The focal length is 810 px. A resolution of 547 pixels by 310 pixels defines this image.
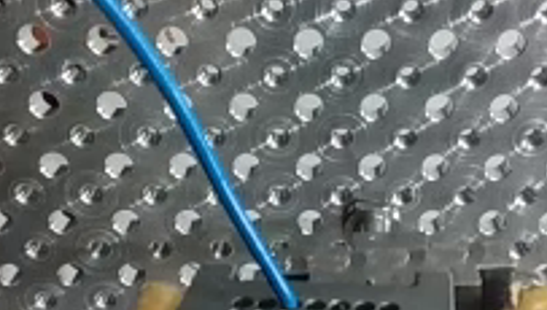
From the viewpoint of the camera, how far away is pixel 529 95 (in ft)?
0.806

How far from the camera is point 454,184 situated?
0.259 m

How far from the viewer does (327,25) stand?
0.240 meters

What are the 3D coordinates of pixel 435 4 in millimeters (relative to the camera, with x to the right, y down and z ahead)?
(47, -44, 236)

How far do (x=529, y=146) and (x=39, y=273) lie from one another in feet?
0.549

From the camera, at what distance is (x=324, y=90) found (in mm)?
249

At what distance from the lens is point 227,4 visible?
240mm

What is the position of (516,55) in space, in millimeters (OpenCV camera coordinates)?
(73, -30, 241)

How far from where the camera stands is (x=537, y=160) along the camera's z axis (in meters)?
0.254

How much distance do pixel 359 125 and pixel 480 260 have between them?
6.5 cm

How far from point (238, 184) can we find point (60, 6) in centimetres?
7.5

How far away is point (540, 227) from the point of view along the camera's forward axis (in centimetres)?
26.4

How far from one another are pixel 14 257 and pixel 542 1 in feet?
0.614

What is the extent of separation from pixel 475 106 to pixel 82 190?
12.8 cm

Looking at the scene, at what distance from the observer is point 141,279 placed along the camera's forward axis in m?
0.279

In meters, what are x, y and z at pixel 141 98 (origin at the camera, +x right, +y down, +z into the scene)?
(-0.040, -0.017, 0.253)

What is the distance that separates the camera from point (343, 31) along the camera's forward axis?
0.790 ft

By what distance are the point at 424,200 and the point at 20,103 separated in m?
0.129
